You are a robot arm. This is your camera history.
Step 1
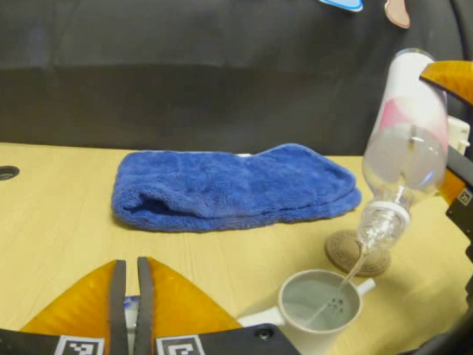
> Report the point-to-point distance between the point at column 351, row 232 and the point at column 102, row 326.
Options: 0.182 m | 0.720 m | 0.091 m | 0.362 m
0.362 m
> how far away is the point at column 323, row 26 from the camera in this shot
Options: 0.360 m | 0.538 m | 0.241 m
0.538 m
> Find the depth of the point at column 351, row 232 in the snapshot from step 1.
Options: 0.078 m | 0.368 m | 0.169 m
0.368 m
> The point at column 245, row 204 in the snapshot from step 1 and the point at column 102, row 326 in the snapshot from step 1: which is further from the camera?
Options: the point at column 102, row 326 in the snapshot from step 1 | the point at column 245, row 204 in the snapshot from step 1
the point at column 245, row 204 in the snapshot from step 1
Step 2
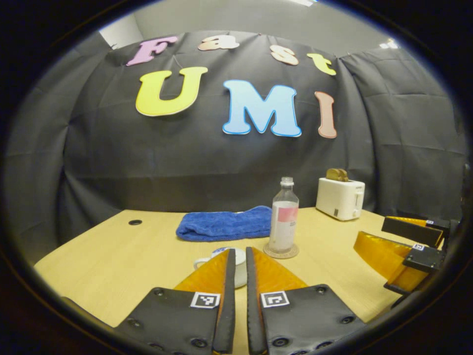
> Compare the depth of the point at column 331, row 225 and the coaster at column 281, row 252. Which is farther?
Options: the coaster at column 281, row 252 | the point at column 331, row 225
the point at column 331, row 225
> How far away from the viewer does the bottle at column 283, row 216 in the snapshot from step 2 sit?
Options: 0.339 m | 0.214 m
0.339 m
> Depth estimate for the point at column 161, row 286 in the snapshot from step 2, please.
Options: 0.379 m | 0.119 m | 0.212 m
0.212 m
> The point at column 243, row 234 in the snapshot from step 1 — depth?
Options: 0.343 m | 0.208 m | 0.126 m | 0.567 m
0.343 m
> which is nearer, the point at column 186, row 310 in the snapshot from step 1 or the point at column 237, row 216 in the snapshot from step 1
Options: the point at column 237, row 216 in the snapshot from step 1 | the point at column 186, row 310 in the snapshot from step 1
the point at column 186, row 310 in the snapshot from step 1
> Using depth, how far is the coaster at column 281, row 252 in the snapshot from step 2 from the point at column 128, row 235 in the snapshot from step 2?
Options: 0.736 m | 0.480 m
0.480 m
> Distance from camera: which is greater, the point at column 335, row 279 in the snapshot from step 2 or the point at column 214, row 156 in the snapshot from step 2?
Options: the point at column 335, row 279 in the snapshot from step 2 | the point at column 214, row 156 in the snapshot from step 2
the point at column 214, row 156 in the snapshot from step 2
